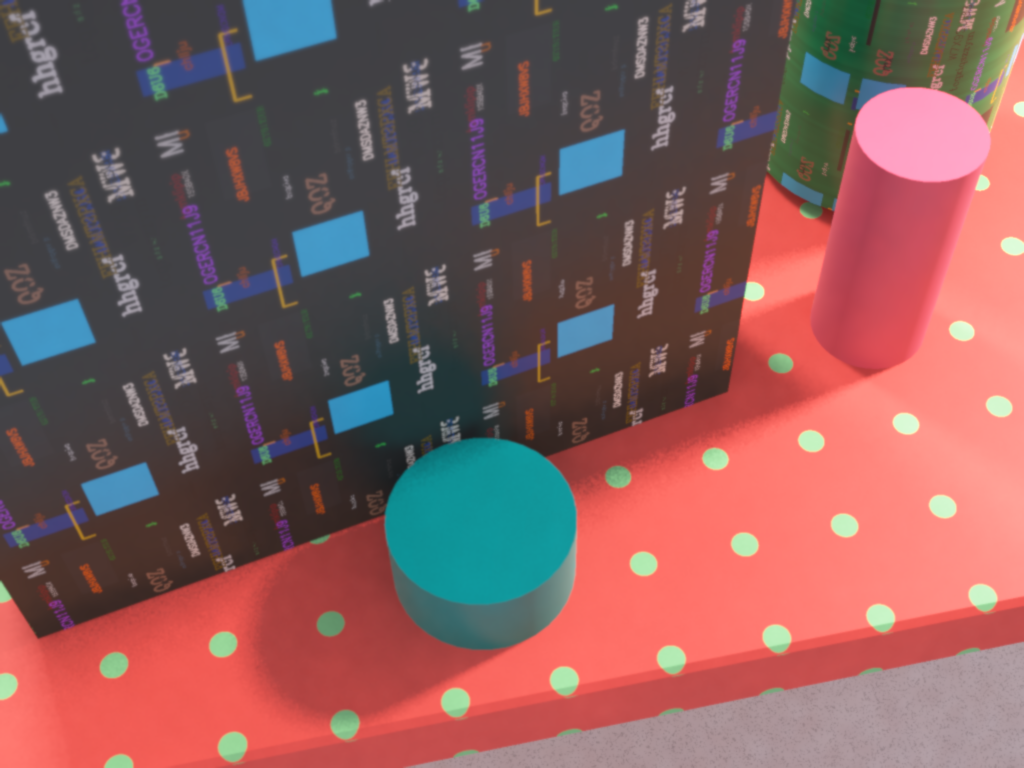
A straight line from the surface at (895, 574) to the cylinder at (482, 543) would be 12 cm long.
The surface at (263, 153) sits 29 cm from the camera.
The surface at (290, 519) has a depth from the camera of 40 cm.
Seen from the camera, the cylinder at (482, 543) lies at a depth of 38 cm.
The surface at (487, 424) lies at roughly 40 cm from the camera.
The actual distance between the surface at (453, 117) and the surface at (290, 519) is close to 14 cm.
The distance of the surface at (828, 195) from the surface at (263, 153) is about 24 cm.
